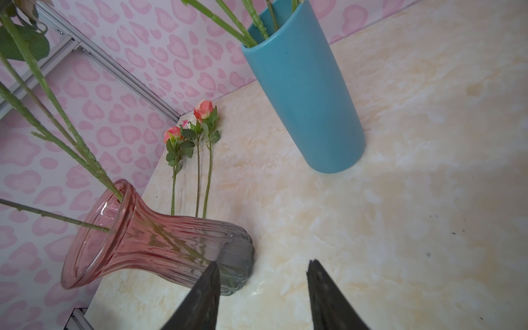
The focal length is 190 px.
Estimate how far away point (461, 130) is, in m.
0.233
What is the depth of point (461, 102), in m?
0.247
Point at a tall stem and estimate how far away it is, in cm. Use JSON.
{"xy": [209, 147], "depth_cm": 55.3}
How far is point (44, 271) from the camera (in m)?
0.536
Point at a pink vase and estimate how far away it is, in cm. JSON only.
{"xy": [164, 244], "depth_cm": 21.1}
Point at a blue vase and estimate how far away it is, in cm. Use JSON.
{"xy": [292, 62], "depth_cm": 16.7}
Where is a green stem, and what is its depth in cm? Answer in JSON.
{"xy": [261, 26], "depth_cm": 19.1}
